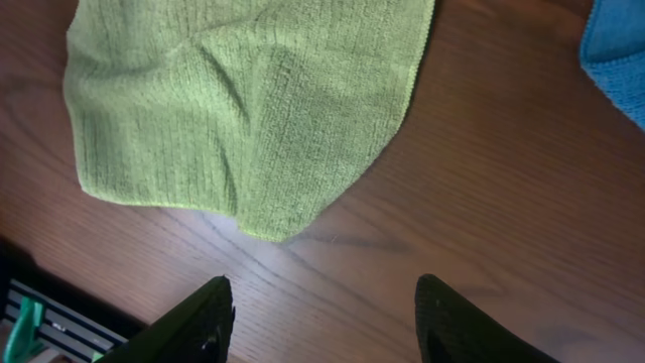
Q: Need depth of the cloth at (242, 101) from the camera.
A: The depth is 265 millimetres.
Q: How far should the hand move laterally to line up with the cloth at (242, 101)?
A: 64 millimetres to the left, more or less.
